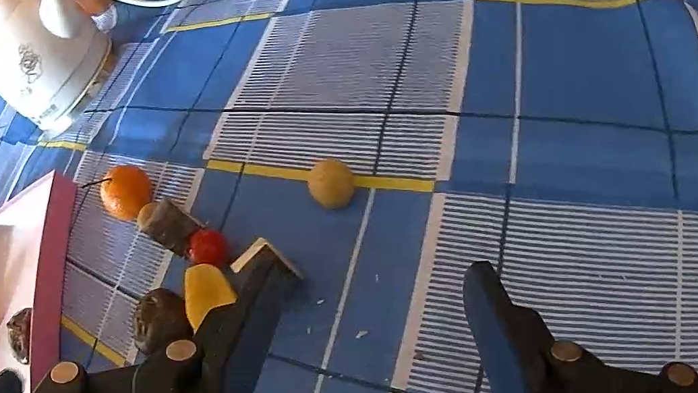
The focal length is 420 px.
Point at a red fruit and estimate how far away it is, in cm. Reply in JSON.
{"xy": [206, 242], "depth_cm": 22.7}
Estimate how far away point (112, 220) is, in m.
0.29
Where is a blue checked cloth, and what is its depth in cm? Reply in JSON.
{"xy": [678, 151], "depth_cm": 18.6}
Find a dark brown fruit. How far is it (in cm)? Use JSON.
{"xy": [162, 322], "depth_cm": 20.3}
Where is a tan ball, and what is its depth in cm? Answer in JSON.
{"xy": [330, 181], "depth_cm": 22.9}
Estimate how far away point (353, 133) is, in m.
0.26
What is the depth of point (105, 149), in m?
0.34
